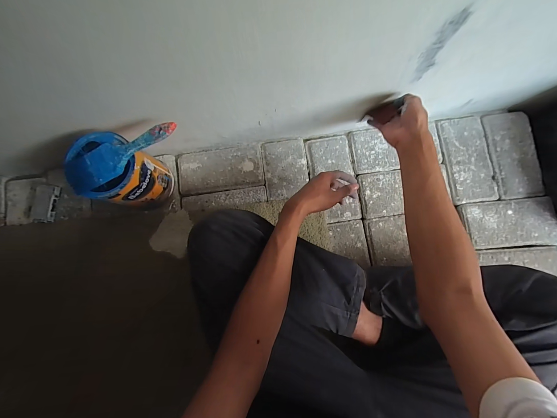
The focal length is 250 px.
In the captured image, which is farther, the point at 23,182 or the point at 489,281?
the point at 23,182

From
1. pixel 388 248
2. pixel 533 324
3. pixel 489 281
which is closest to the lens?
pixel 533 324

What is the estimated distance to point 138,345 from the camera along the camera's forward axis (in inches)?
34.49

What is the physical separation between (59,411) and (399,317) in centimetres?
99.1

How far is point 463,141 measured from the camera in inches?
23.92

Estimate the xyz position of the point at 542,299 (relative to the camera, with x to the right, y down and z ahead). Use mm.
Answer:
(413, 141, 393)

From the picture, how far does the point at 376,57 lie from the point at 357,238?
37.2 cm

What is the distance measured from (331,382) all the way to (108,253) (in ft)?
2.170

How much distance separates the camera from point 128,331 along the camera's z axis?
0.863 meters

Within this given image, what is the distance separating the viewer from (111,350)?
818 millimetres

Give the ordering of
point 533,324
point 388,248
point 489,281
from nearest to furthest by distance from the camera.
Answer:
point 533,324 → point 489,281 → point 388,248

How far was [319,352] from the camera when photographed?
425mm

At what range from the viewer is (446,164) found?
606 millimetres

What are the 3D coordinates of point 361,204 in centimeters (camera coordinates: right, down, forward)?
(19.9, -1.1, 60.3)

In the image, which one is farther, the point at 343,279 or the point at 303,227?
the point at 303,227

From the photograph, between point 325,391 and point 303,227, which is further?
point 303,227

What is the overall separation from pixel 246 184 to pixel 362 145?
30.0 cm

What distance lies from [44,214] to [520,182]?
1126mm

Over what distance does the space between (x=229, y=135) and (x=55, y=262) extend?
0.588 metres

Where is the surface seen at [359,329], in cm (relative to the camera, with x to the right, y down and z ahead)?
(15.3, 22.8, 47.3)

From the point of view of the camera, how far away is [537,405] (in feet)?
0.638

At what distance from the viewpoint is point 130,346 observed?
0.863 metres

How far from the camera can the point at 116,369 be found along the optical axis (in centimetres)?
84.7
